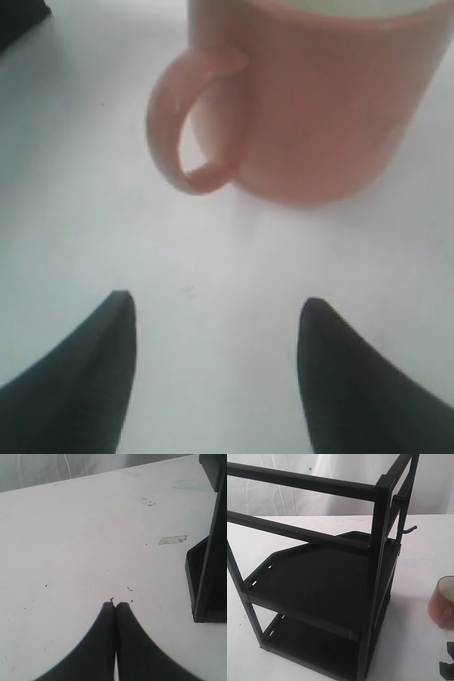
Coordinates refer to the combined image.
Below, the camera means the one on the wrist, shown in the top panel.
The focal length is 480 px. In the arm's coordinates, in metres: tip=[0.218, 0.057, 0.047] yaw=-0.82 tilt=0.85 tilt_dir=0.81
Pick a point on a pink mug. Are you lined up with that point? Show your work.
Pink mug: at (330, 96)
Going straight down, the gripper lands at: (233, 386)
Offset right in the image ≈ 0.029 m
Offset up in the image ≈ 0.068 m
Image right, in the arm's axes = (cos(yaw), sin(yaw)) = (cos(-0.82), sin(-0.82)) = (0.682, -0.731)
Image up, in the arm's axes = (-sin(yaw), cos(yaw)) = (0.731, 0.682)
Move = offset right * image right + offset up * image up = 0.029 * (0.682, -0.731) + 0.068 * (0.731, 0.682) = (0.069, 0.025) m
Goal = tip + move = (0.218, 0.057) + (0.069, 0.025) = (0.287, 0.082) m
Length of the move = sqrt(0.069^2 + 0.025^2) = 0.073 m
Lined up (within 0.02 m)? 0.073 >= 0.02, so no
